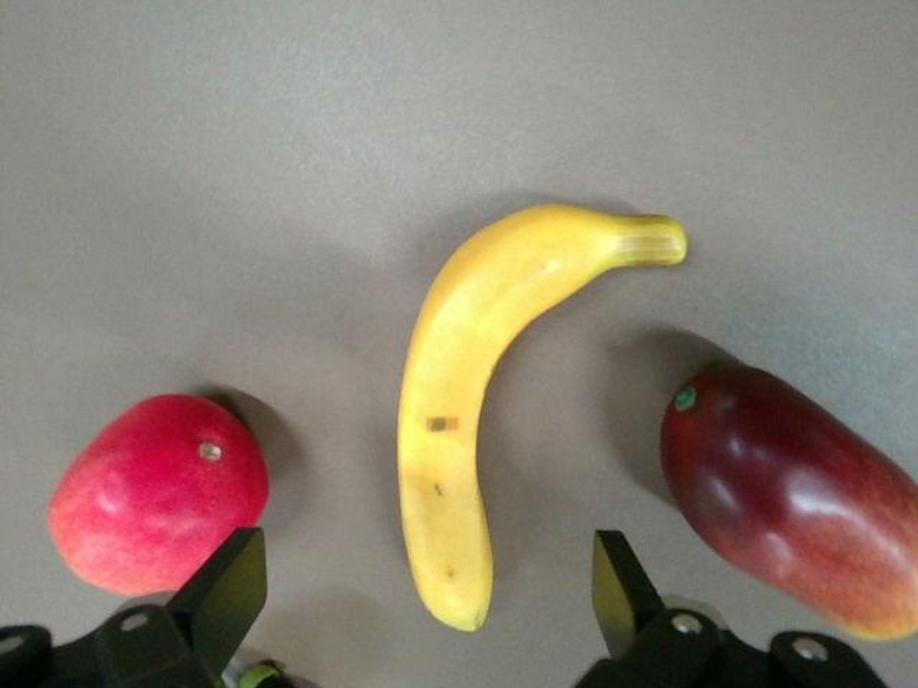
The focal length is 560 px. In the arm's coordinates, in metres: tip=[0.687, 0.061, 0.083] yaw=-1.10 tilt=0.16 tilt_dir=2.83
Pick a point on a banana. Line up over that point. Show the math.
Banana: at (531, 258)
Going straight down, the gripper lands at: (450, 487)
Error right in the image ≈ 0.031 m
Error up in the image ≈ 0.085 m
Image right, in the arm's axes = (cos(yaw), sin(yaw)) = (cos(-1.10), sin(-1.10)) = (0.454, -0.891)
Image up, in the arm's axes = (-sin(yaw), cos(yaw)) = (0.891, 0.454)
Move = error right * image right + error up * image up = 0.031 * (0.454, -0.891) + 0.085 * (0.891, 0.454) = (0.090, 0.011) m
Goal = tip + move = (0.687, 0.061) + (0.090, 0.011) = (0.777, 0.072) m
Distance to move = sqrt(0.090^2 + 0.011^2) = 0.091 m
Lined up before moving (within 0.02 m)? 0.091 >= 0.02, so no
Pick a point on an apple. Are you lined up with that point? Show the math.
Apple: at (169, 479)
Going straight down, the gripper lands at: (450, 487)
Error right in the image ≈ -0.098 m
Error up in the image ≈ 0.011 m
Image right, in the arm's axes = (cos(yaw), sin(yaw)) = (cos(-1.10), sin(-1.10)) = (0.454, -0.891)
Image up, in the arm's axes = (-sin(yaw), cos(yaw)) = (0.891, 0.454)
Move = error right * image right + error up * image up = -0.098 * (0.454, -0.891) + 0.011 * (0.891, 0.454) = (-0.035, 0.092) m
Goal = tip + move = (0.687, 0.061) + (-0.035, 0.092) = (0.652, 0.153) m
Distance to move = sqrt((-0.035)^2 + 0.092^2) = 0.098 m
Lined up (within 0.02 m)? 0.098 >= 0.02, so no
